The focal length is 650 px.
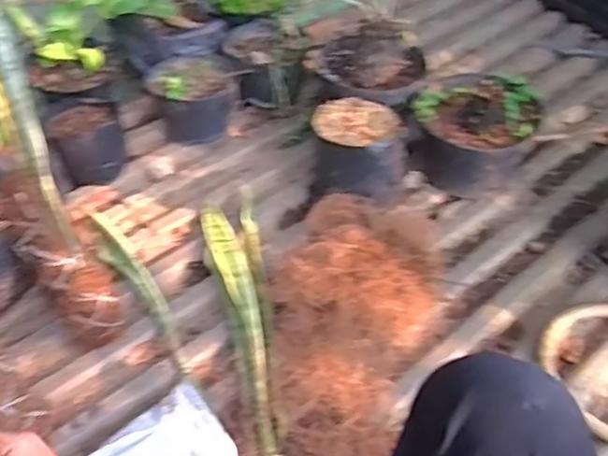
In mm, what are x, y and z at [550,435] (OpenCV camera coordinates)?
(148, 125, 389)

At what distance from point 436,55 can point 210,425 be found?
1056 millimetres

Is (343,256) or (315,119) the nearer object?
(343,256)

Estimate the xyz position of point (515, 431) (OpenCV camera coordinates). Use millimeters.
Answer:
(125, 120, 383)

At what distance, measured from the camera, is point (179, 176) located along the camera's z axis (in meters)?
1.16

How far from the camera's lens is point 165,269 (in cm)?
104.2

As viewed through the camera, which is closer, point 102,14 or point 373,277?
point 373,277

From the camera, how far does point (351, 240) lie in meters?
0.98

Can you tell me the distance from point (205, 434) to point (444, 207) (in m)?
0.58

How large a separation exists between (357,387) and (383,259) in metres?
0.22

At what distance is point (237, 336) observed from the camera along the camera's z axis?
941mm

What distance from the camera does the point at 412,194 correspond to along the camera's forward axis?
1.19m

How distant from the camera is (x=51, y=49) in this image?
1160 millimetres

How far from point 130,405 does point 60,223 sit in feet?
0.87

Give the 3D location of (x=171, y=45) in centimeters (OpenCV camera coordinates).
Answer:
(-26.1, -36.0, 127.4)

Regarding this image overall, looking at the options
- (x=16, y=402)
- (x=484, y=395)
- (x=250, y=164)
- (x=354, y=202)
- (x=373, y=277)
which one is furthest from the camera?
(x=250, y=164)

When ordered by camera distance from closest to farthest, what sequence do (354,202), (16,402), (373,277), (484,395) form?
(484,395) < (16,402) < (373,277) < (354,202)

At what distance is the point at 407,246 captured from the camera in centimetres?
102.1

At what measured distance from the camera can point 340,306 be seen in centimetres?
91.3

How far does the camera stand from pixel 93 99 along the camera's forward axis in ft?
3.86

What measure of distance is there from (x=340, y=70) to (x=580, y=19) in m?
0.78

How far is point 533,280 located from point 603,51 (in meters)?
0.86

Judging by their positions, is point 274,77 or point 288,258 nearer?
point 288,258
